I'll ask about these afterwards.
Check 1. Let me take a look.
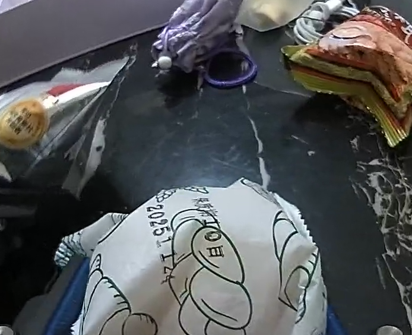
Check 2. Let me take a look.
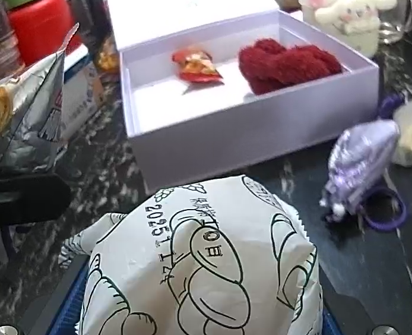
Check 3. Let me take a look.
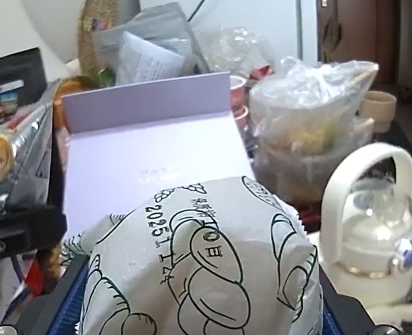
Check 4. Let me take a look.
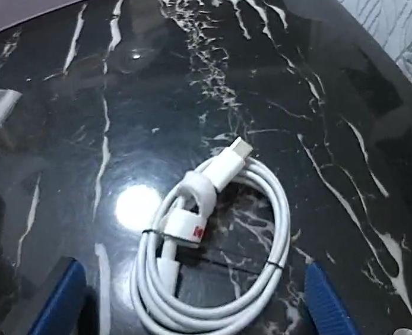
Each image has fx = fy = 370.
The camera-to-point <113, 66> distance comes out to 8 inches.
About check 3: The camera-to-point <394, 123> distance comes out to 31 inches.
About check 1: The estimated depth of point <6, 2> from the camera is 14 inches.
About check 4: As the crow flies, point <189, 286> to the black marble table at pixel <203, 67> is 5 inches.
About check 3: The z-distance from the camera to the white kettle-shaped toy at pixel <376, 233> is 9 inches.
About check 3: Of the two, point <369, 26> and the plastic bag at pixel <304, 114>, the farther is point <369, 26>.
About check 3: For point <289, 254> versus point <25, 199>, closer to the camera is point <289, 254>.
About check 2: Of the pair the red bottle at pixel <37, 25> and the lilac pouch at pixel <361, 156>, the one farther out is the red bottle.
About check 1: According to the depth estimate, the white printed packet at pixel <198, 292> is 3 inches from the camera.
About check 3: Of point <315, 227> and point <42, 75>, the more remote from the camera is point <315, 227>.
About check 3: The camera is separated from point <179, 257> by 3 inches.
